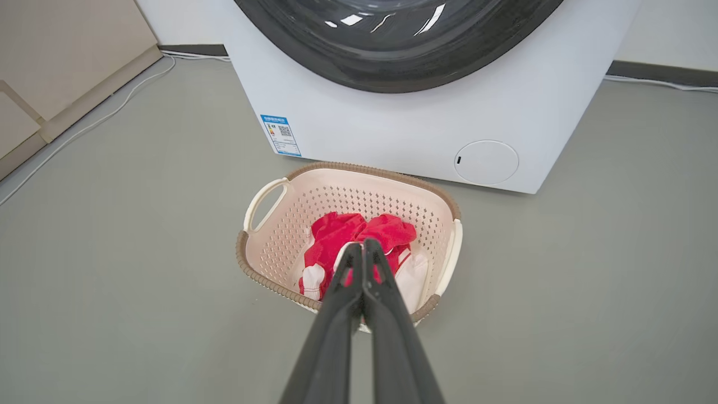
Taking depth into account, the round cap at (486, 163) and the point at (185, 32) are 138.5 cm apart.
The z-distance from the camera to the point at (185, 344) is 46.3 cm.
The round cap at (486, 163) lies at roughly 51.8 cm from the camera.
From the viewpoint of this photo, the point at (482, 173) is 54.0 cm away.
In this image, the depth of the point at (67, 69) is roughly 96.2 cm.
